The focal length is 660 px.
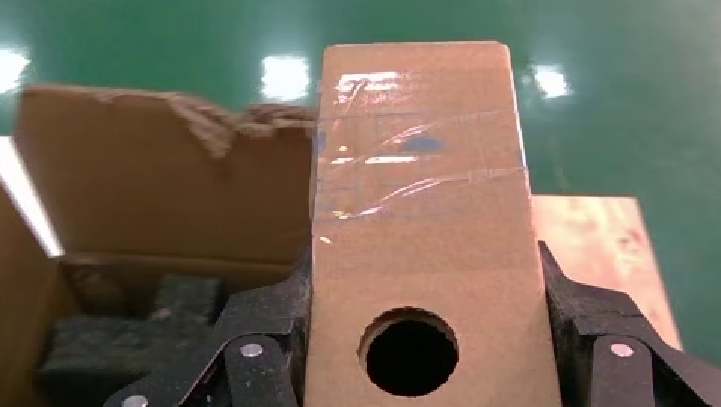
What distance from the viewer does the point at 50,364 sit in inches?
17.32

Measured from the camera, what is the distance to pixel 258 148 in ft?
1.295

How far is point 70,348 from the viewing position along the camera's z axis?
44.7 cm

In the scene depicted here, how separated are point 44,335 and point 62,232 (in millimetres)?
72

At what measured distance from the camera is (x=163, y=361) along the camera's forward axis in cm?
44.5

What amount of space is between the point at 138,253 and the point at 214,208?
8.7 centimetres

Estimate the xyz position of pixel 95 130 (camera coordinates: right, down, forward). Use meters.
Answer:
(-0.154, -0.042, 0.393)

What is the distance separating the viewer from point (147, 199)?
1.441ft

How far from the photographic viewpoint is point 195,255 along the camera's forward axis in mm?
487

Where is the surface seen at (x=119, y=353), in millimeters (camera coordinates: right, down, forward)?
(-164, 103, 447)

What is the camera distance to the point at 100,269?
0.499m

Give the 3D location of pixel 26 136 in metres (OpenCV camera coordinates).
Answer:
(-0.198, -0.039, 0.401)

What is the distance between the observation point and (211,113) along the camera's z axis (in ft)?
1.259

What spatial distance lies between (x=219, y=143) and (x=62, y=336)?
186mm

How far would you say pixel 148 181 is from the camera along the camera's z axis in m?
0.425
